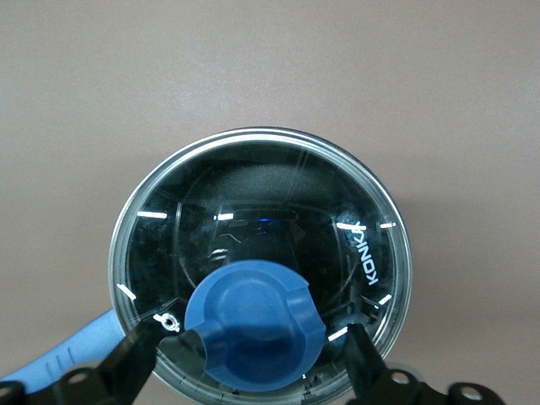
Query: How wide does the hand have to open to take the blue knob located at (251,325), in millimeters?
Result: The width across the blue knob located at (251,325) works out to 50 mm.
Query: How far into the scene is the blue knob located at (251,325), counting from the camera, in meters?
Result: The distance from the camera to the blue knob located at (251,325) is 0.142 m.
